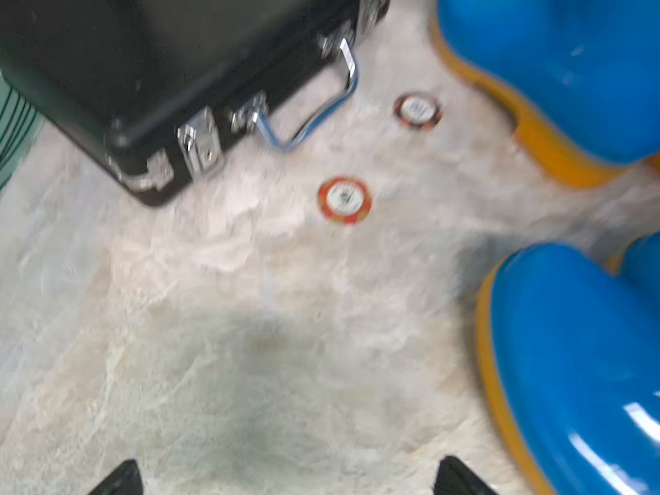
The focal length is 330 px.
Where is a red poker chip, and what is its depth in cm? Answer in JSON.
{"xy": [345, 202], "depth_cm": 24.6}
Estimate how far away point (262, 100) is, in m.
0.25
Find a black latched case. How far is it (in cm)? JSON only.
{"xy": [139, 61], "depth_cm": 21.5}
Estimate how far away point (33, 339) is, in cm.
21.0
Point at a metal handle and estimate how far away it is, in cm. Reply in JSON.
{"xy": [254, 113], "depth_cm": 24.1}
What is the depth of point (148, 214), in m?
0.24
